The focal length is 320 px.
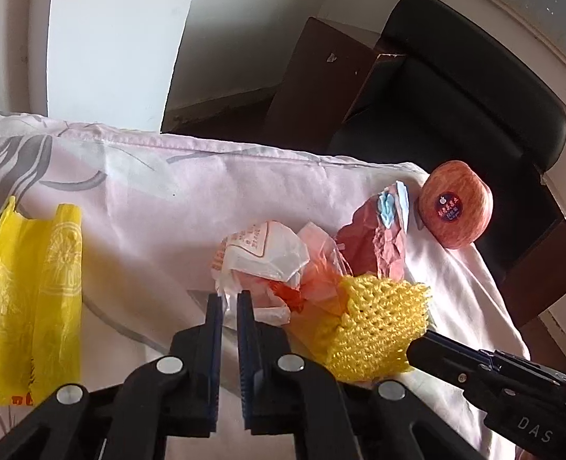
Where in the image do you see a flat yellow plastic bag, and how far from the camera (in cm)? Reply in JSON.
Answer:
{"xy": [23, 312], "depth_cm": 9.9}

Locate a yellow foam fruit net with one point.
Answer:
(380,322)

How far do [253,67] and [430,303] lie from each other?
4.048 ft

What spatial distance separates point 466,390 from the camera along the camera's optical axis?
0.140m

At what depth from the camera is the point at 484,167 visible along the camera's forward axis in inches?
36.18

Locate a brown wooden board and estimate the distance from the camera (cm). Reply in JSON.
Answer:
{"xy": [322, 86], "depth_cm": 67.3}

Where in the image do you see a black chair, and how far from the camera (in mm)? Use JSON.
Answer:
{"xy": [468, 76], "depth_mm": 882}

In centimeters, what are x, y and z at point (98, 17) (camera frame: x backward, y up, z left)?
(-34.1, 31.6, 25.6)

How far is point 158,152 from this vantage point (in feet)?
0.631

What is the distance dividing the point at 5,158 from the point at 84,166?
0.054 metres

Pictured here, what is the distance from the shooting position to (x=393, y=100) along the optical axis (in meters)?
0.984

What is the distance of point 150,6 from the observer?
40.1 centimetres

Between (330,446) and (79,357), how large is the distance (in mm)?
104

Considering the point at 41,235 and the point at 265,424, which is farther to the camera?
the point at 41,235

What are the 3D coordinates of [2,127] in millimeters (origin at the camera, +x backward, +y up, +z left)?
(-145, 69, 181)

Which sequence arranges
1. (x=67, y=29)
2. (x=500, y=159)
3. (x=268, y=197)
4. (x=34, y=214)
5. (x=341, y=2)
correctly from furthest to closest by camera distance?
(x=341, y=2) → (x=500, y=159) → (x=67, y=29) → (x=268, y=197) → (x=34, y=214)

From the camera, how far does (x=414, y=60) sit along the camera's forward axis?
3.025 ft

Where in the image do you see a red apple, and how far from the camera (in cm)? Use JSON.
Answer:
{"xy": [455, 210], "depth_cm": 26.1}

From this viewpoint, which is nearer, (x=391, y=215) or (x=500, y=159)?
(x=391, y=215)

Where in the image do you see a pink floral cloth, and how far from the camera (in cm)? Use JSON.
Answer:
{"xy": [154, 191], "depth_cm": 18.1}

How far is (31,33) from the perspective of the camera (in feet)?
1.041

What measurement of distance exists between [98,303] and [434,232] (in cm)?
27.8

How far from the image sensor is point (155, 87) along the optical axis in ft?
1.823
